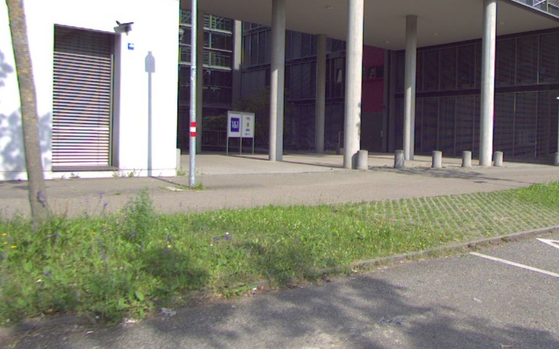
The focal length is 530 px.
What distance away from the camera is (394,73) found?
3585 cm

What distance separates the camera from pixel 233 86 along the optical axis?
52.4 metres

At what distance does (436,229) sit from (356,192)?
10.8ft

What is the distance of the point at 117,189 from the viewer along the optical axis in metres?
10.0

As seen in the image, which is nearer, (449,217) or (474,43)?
(449,217)

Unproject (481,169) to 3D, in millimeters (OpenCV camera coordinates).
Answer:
(7313, -151, 18553)

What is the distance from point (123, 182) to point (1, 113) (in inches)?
102

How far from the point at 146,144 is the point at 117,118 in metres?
0.83

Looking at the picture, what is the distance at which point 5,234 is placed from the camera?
5.11 metres

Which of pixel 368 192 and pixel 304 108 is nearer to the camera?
pixel 368 192

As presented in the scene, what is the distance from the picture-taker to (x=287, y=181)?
1259 centimetres

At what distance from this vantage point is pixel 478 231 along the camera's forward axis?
7548 mm

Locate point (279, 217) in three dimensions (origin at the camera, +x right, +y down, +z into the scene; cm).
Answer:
(1, 55, 713)

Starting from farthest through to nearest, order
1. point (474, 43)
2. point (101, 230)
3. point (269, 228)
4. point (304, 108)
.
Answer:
point (304, 108)
point (474, 43)
point (269, 228)
point (101, 230)

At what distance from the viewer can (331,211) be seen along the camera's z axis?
27.8 feet

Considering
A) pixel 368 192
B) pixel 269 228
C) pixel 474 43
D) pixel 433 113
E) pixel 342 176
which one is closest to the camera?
pixel 269 228

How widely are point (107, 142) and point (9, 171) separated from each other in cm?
223

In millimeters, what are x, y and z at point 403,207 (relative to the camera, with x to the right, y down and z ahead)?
(2155, 558, 9064)

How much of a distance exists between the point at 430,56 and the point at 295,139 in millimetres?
12847

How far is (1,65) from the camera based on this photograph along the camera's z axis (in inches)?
428

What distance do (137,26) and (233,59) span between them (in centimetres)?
4065

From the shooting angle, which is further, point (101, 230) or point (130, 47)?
point (130, 47)

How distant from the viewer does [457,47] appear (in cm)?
3146
